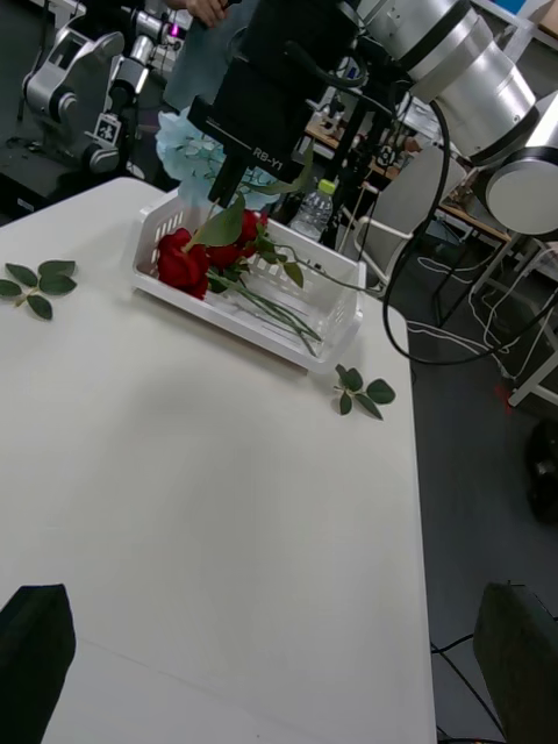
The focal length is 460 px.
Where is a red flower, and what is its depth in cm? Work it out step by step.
Position in the image: (191, 272)
Edge pixels: (158, 264), (208, 264)
Size in the image = 208 − 158 = 50 px
Actual size ≈ 7.6 cm
Distance from the camera = focal length × actual size ÷ size in the image = 460 × 7.6 ÷ 50 = 69.9 cm
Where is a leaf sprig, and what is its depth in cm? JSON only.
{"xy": [351, 384], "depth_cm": 75.6}
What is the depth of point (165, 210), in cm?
72.9
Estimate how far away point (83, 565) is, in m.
0.39
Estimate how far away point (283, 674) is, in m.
0.39
